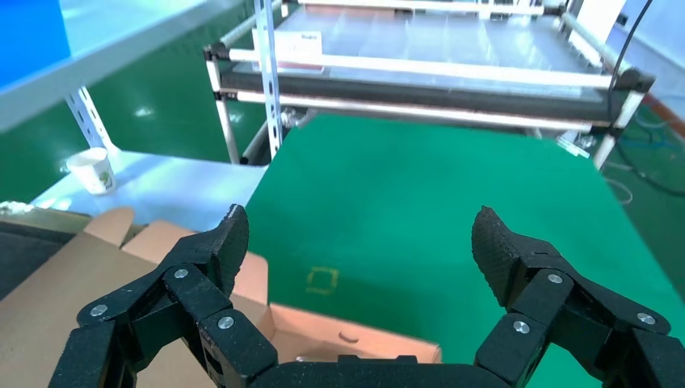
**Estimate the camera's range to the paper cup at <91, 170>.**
The camera is 72.4 centimeters from the paper cup at <91, 170>.

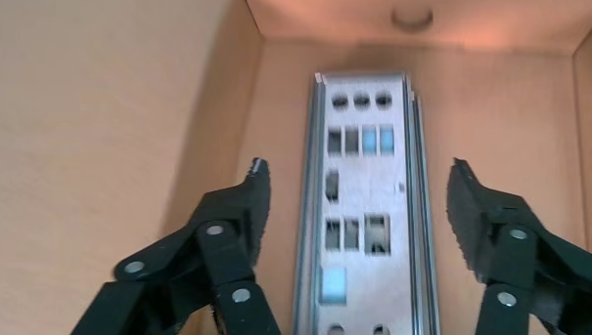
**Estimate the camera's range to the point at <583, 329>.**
The camera is 10.0 centimeters from the point at <583, 329>.

